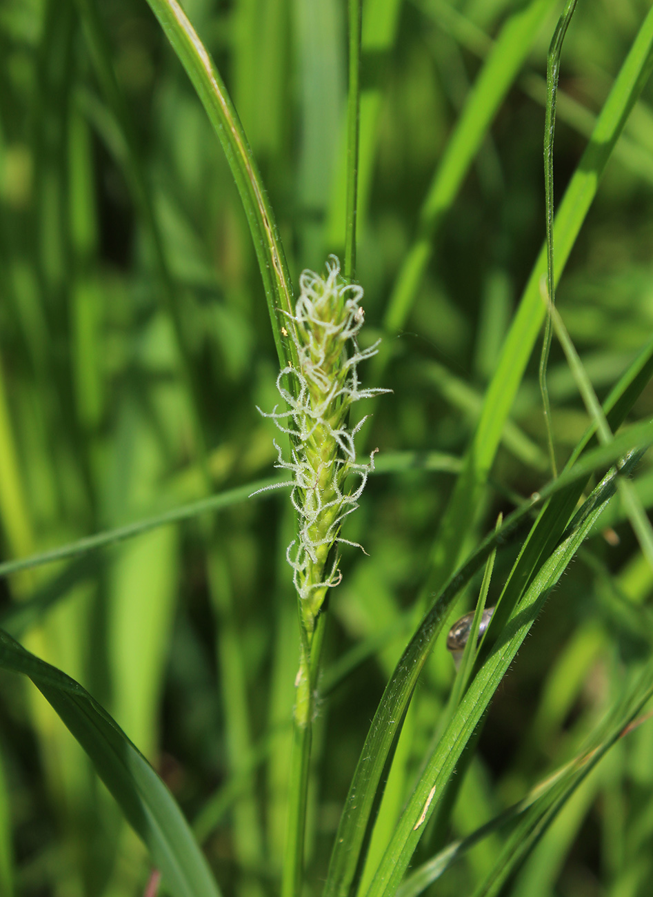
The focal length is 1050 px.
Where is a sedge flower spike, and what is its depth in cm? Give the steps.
Position in the image: (321, 428)
Endpoints: (310, 635), (332, 256)
Size in the image = √((332 − 310)² + (635 − 256)²) = 380 px
Actual size ≈ 2.3 cm
Distance from the camera = focal length × actual size / size in the image = 1050 × 2.3 / 380 = 6.4 cm
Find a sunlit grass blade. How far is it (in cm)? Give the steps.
Position in the image: (474, 635)
Endpoints: (452, 712), (500, 517)
Size in the image = √((500 − 452)² + (712 − 517)²) = 201 px
Actual size ≈ 1.4 cm
Distance from the camera = focal length × actual size / size in the image = 1050 × 1.4 / 201 = 7.3 cm
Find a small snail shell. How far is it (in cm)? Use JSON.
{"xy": [463, 633], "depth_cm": 7.5}
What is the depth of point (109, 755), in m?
0.070
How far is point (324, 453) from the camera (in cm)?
6.4
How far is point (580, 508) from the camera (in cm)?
6.8
